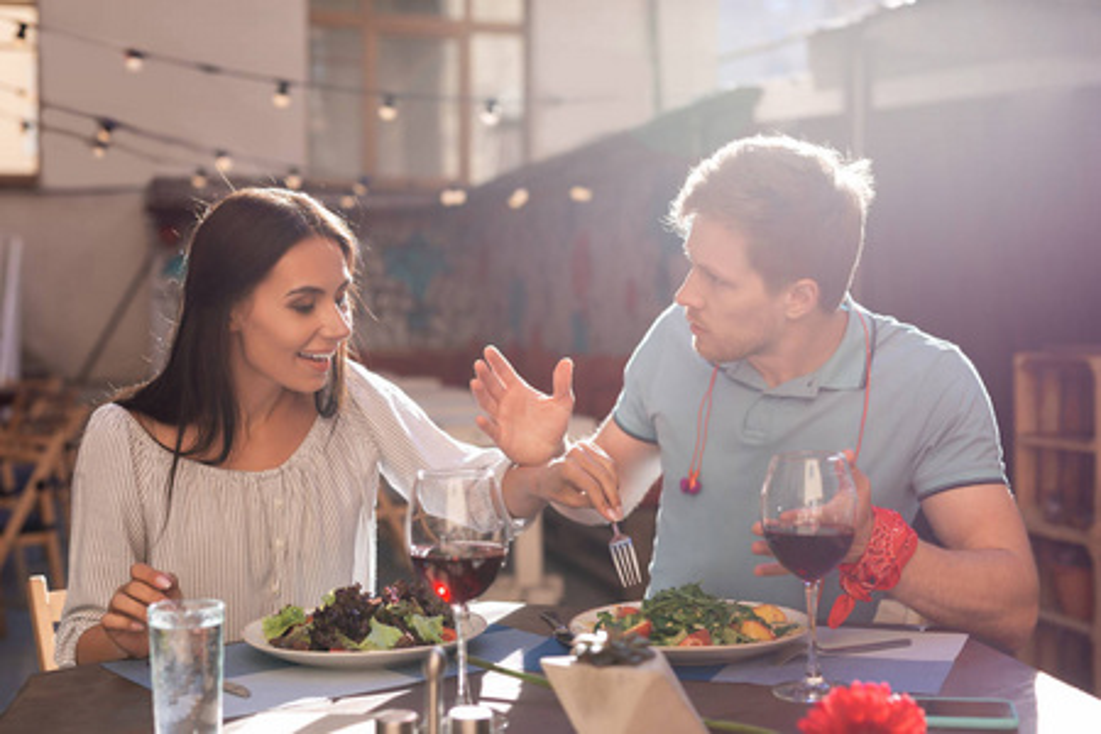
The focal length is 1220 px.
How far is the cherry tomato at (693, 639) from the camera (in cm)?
149.3
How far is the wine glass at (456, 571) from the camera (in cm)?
130.8
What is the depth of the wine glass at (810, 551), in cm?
134.5
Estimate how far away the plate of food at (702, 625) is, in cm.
153.8
